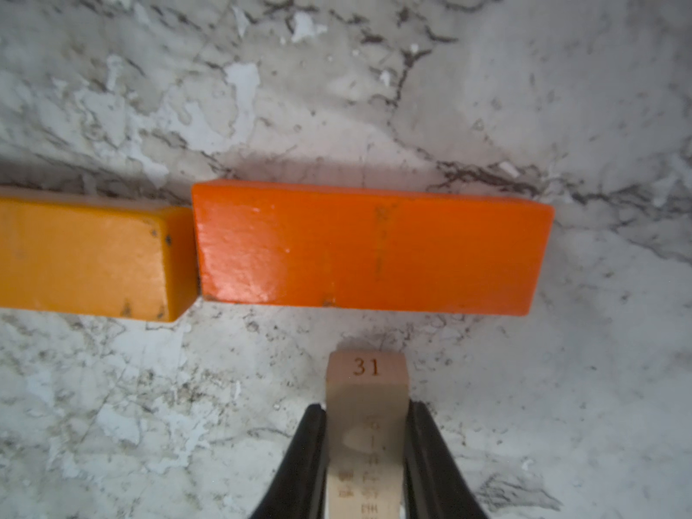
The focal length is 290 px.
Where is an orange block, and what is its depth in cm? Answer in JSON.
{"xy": [297, 245], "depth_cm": 7.3}
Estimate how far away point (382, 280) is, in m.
0.076
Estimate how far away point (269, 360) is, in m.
0.100
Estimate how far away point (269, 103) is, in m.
0.076
